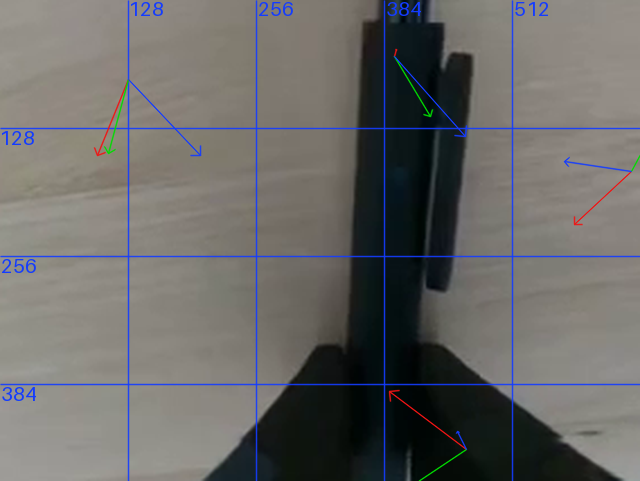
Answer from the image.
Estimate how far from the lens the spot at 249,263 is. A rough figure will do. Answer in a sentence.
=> The spot at 249,263 appears at a camera distance of 101 millimetres.
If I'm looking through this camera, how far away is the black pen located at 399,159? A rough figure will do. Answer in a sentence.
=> From the viewpoint of this photo, the black pen located at 399,159 is 91 millimetres away.
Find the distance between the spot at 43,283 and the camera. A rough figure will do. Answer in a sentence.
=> The depth of the spot at 43,283 is 101 millimetres.
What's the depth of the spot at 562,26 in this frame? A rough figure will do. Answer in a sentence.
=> The spot at 562,26 is at a depth of 92 millimetres.
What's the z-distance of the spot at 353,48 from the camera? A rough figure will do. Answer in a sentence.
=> From the lens, the spot at 353,48 is about 92 millimetres away.
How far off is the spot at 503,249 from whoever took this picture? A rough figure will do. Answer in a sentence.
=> The estimated depth of the spot at 503,249 from the camera is 101 millimetres.
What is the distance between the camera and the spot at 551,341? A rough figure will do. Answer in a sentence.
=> The estimated depth of the spot at 551,341 from the camera is 106 millimetres.
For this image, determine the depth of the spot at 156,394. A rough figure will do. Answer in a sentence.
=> Relative to the camera, the spot at 156,394 sits at a depth of 107 millimetres.
